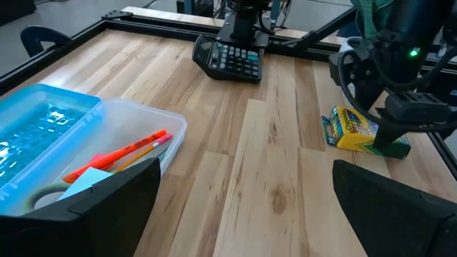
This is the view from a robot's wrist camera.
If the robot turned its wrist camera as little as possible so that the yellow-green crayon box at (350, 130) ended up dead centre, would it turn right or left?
right
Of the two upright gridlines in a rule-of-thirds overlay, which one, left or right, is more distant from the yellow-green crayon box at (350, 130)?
left
